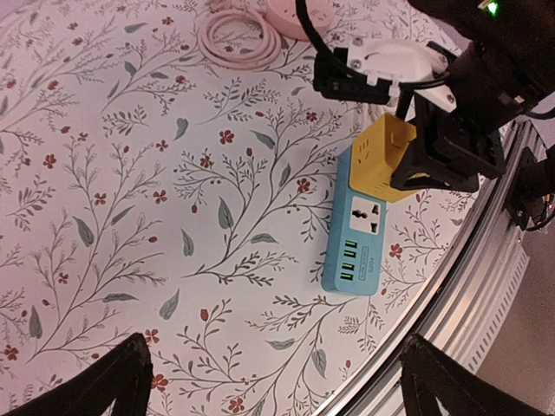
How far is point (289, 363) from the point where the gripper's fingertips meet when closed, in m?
0.196

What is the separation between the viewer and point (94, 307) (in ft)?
0.754

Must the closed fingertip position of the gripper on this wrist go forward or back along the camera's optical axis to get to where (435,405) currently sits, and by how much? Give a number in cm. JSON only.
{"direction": "back", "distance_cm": 1.9}

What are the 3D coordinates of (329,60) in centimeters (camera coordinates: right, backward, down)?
(3.3, -16.3, -8.7)

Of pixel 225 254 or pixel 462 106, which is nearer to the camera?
pixel 462 106

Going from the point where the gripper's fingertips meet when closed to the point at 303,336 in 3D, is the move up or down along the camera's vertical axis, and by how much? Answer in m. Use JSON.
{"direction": "down", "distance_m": 0.078}

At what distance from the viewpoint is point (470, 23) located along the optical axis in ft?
0.282

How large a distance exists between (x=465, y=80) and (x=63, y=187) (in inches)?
14.01

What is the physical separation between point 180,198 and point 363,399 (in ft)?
0.951

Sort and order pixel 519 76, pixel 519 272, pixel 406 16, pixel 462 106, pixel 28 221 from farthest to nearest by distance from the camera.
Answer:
pixel 406 16 → pixel 519 272 → pixel 28 221 → pixel 462 106 → pixel 519 76

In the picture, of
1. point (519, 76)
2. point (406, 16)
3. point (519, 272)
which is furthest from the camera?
point (406, 16)

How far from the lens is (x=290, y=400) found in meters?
0.248

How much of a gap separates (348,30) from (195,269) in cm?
40.7

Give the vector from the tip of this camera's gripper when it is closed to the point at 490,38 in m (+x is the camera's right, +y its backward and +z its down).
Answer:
(0.095, 0.000, -0.126)

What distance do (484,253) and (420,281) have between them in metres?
0.140

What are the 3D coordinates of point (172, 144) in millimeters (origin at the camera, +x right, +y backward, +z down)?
(-106, -289, -61)

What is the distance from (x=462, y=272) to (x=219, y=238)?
0.317 metres

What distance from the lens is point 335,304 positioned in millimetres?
285

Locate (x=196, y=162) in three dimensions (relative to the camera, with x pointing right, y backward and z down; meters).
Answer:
(-0.079, -0.290, -0.041)

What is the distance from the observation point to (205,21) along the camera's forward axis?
0.343 m

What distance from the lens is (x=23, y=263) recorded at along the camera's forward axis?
0.718 feet

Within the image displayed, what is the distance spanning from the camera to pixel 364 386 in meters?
0.268

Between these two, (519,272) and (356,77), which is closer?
(356,77)

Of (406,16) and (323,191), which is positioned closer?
(323,191)

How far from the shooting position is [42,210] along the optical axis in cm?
23.8

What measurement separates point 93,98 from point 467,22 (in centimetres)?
34.8

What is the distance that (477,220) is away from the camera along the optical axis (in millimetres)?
367
